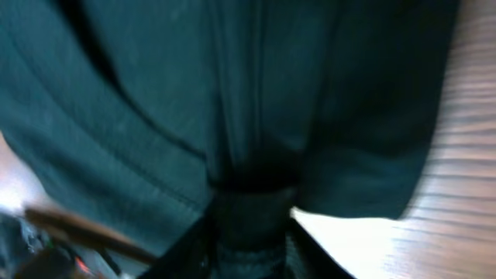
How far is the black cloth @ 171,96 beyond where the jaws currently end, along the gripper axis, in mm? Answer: 65
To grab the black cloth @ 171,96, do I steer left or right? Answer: left
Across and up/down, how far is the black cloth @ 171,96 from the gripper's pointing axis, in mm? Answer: 42 left; 34 up
